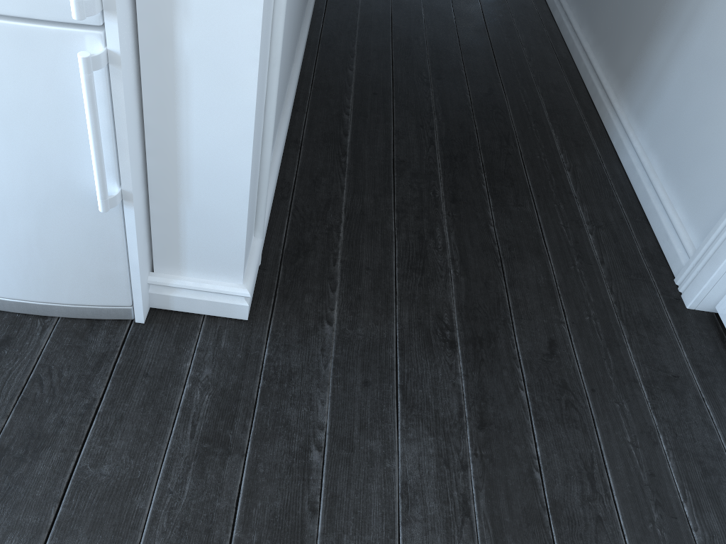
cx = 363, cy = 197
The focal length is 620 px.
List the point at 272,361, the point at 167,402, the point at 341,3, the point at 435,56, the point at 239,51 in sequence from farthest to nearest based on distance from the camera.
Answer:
the point at 341,3, the point at 435,56, the point at 272,361, the point at 167,402, the point at 239,51

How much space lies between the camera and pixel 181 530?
1.25 metres

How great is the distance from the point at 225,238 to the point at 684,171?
1.60 meters

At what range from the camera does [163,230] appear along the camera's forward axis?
1.48m

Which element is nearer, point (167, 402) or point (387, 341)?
point (167, 402)

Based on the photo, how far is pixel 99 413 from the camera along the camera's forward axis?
4.59 ft

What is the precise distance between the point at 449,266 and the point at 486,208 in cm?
34

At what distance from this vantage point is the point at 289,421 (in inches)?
57.6

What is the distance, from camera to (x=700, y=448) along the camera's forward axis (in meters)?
1.60

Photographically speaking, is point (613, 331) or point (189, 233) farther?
point (613, 331)

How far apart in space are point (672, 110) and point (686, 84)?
0.11 m

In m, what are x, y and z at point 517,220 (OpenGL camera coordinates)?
(0.54, -0.08, -2.16)

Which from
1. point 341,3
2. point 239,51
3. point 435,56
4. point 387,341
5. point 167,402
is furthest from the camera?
point 341,3

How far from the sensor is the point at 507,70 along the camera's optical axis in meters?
3.00

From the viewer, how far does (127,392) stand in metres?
1.45

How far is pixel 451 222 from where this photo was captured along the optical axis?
2.09 m

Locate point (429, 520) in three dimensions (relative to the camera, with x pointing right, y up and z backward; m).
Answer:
(0.14, -0.70, -1.35)

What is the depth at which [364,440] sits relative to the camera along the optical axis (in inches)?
57.5

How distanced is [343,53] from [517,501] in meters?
2.01

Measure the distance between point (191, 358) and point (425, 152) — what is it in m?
1.20

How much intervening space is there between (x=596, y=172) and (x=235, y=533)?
1.86 metres

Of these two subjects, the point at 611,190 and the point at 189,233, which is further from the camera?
the point at 611,190

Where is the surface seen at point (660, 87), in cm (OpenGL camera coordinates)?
(114, 42, -239)
